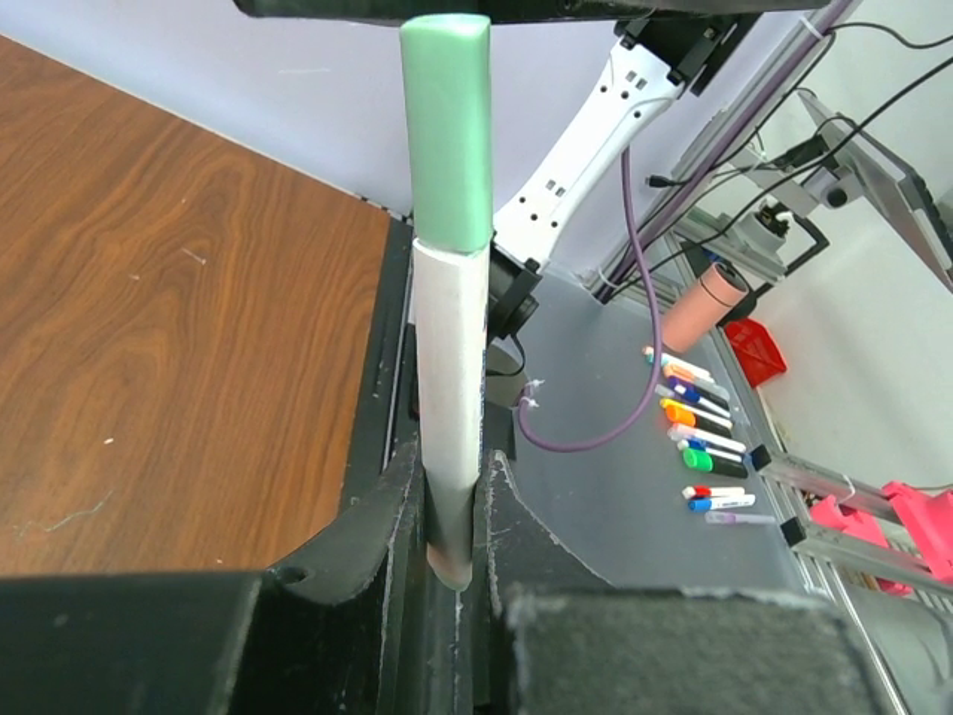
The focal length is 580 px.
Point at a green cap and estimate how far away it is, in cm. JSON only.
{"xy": [444, 48], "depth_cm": 7.3}
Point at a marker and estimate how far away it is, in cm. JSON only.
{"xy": [716, 502], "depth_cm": 66.9}
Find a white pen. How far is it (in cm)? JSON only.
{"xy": [679, 431], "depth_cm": 73.1}
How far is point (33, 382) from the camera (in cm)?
38.5
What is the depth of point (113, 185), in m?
0.54
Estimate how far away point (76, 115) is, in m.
0.58
